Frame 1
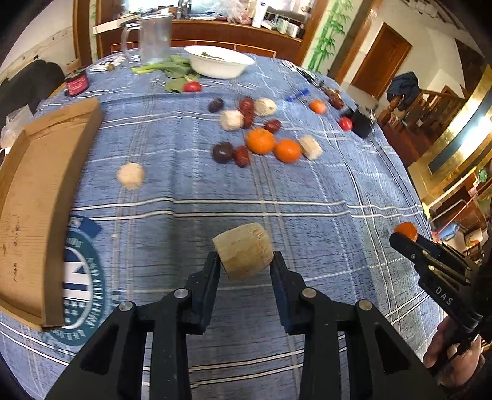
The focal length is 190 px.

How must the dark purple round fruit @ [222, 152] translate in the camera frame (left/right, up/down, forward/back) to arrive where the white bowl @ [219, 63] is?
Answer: left 2.3 cm, up 21.2 cm and forward 7.5 cm
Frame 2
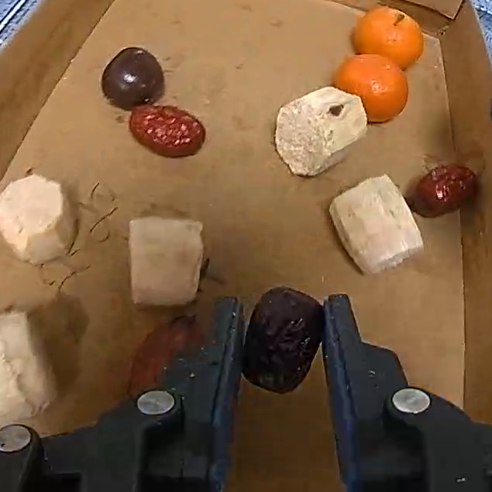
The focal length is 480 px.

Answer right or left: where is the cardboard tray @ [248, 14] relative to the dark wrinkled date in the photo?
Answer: right
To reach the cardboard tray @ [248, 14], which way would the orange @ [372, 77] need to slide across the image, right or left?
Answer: left
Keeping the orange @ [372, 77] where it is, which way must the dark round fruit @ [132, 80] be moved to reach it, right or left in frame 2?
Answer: right
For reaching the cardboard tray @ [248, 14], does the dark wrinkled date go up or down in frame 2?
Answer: up
